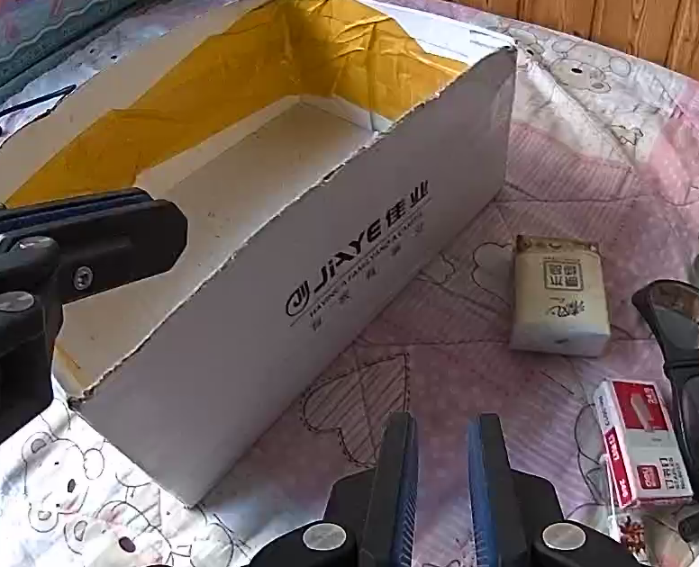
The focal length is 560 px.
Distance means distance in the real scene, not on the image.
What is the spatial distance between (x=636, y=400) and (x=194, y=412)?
0.697 feet

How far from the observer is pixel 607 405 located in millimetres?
250

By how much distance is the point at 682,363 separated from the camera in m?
0.254

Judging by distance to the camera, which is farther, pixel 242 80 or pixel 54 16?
pixel 54 16

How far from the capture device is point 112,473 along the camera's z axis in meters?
0.282

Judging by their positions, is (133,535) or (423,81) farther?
(423,81)

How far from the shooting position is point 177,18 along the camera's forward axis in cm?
69.6

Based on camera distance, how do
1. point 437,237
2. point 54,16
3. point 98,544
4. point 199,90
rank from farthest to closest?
point 54,16
point 199,90
point 437,237
point 98,544

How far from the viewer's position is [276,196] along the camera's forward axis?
414 millimetres

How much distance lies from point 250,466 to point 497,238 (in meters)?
0.215

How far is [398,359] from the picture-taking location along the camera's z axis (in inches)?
12.22

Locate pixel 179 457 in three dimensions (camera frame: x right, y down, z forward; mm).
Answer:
(-79, 77, 234)

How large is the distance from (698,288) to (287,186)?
30.4 cm

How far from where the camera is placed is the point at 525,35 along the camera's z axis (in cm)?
54.6

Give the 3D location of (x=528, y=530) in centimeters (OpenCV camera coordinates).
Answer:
(2.7, 4.0, 7.9)

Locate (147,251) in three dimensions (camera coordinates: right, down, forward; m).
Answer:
(-0.050, -0.008, 0.130)

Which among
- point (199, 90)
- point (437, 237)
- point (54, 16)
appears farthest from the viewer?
point (54, 16)

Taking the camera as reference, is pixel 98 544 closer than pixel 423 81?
Yes

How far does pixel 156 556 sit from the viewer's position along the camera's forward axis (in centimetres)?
25.0

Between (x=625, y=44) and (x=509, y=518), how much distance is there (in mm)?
592

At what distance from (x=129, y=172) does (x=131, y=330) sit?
0.128 metres

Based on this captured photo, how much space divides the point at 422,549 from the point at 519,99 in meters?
0.388

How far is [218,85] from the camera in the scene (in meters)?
0.423
